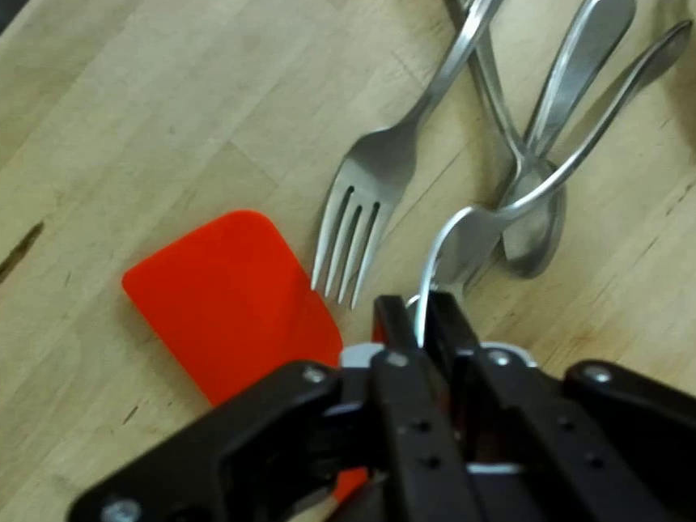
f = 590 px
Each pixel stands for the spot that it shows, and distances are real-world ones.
**how far is it the point at 250,150 to the point at 617,477**
~150 mm

**how far is it the point at 498,115 to the point at 623,125**
~64 mm

**how far is it the point at 684,5 to the point at 83,345**
~265 mm

**Camera-to-point at 83,345 range?**
~198 mm

**From this vantage point, how far off is the point at 426,490?**
~81 mm

